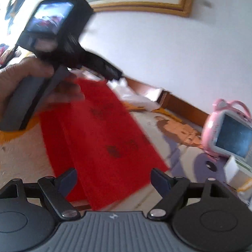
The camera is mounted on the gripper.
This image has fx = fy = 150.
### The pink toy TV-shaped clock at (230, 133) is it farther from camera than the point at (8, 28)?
no

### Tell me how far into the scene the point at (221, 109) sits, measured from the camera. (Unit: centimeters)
I'd estimate 42.4 centimeters.

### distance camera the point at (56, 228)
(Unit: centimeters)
Somewhere near 4.4 centimeters.

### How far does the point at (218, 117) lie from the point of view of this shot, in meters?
That's 0.423 meters.

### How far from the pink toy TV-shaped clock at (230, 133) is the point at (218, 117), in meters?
Roughly 0.087 meters in a straight line.

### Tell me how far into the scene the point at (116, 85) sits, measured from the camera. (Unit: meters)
The depth is 0.637 meters.

